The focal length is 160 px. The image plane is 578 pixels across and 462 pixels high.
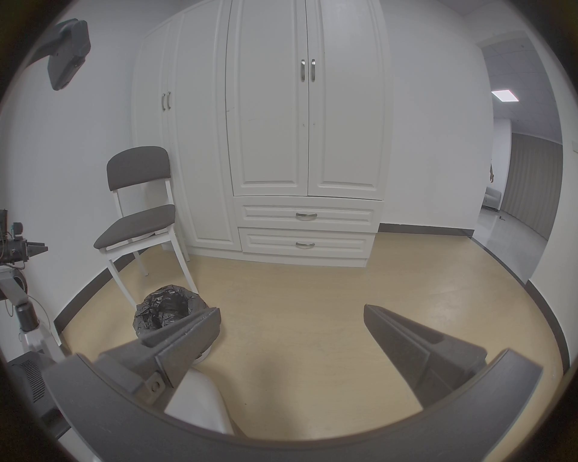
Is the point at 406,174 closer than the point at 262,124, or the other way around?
the point at 262,124

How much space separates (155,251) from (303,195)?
1.327m

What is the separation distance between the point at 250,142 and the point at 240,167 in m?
0.136

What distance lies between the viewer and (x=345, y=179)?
71.1cm

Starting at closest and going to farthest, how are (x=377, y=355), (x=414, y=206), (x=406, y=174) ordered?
(x=377, y=355) → (x=406, y=174) → (x=414, y=206)

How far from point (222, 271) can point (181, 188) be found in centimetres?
58.4

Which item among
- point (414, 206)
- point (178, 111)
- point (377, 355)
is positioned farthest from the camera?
point (414, 206)

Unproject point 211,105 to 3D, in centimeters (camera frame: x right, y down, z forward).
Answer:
(-38.8, -63.5, 60.4)

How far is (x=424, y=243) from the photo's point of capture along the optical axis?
1172 millimetres

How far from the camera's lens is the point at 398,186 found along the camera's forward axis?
115.6 centimetres

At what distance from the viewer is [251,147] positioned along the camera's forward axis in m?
0.694

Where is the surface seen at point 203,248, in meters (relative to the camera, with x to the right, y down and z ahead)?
(-0.617, 0.124, 1.037)

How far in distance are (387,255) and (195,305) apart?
47.86 inches

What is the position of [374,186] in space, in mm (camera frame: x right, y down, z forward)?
(428, -225, 702)

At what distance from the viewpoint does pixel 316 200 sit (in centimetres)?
76.5

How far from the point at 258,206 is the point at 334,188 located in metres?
0.401

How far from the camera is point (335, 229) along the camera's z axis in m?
0.822

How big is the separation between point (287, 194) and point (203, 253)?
0.764m

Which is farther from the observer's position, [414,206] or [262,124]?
[414,206]

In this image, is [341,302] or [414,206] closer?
[341,302]

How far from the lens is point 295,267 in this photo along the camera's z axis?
97.0cm

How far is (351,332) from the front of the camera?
0.567 m

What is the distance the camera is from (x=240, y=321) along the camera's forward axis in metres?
0.624
